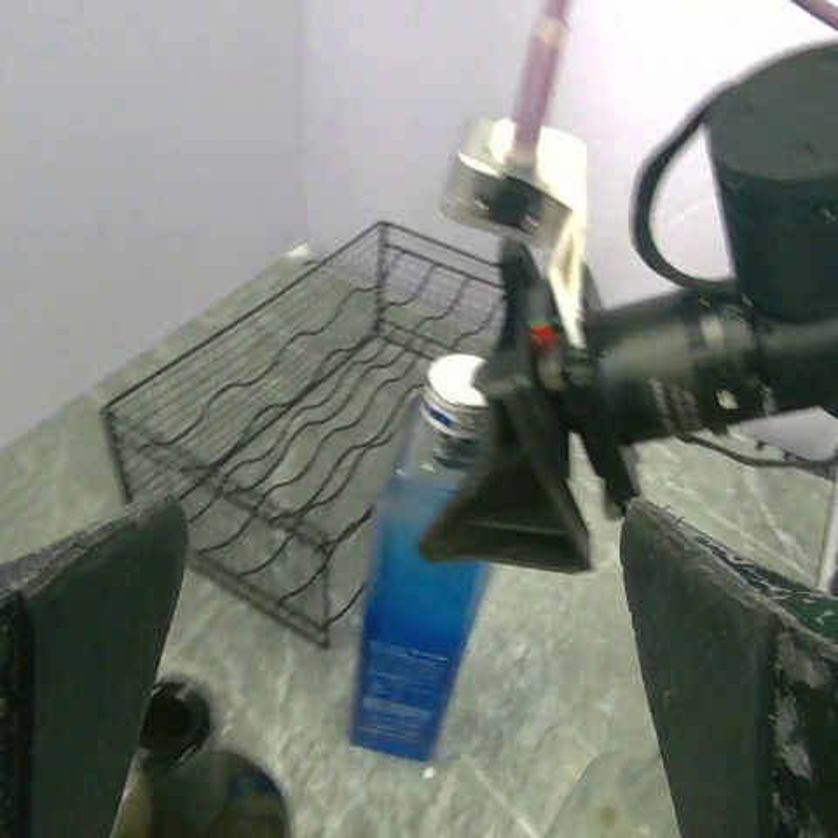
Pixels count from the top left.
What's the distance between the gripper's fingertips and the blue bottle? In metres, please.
0.234
